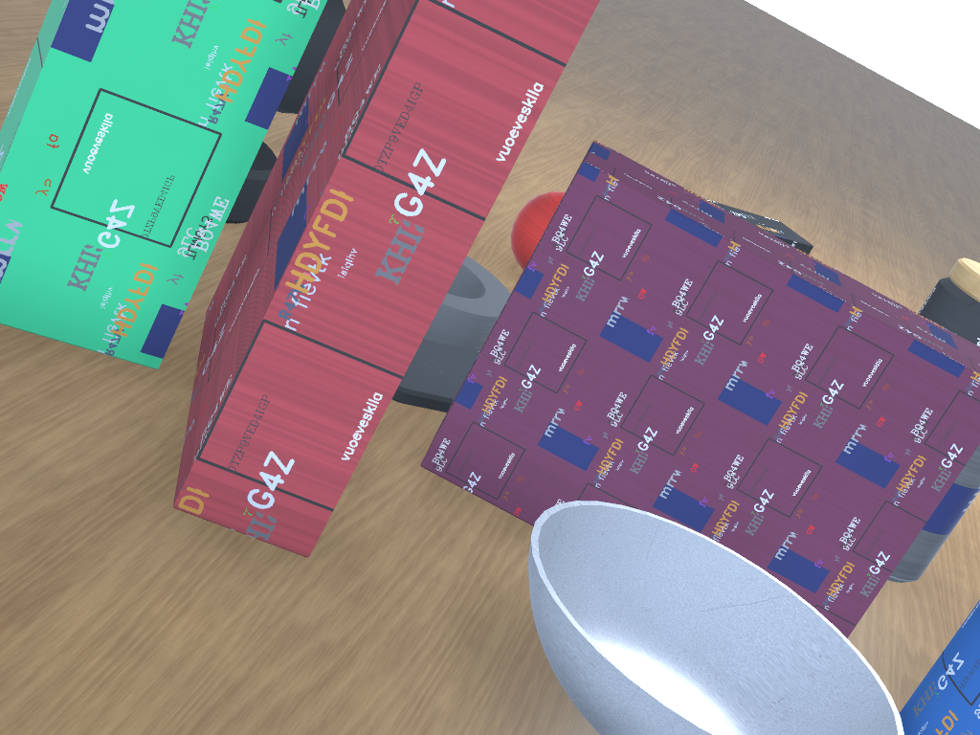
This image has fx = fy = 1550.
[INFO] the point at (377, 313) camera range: 55.8 cm.
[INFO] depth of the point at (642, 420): 69.8 cm.
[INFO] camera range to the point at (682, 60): 270.6 cm.
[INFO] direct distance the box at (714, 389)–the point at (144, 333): 25.1 cm.
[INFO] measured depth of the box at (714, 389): 68.9 cm.
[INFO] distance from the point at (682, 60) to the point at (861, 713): 220.0 cm.
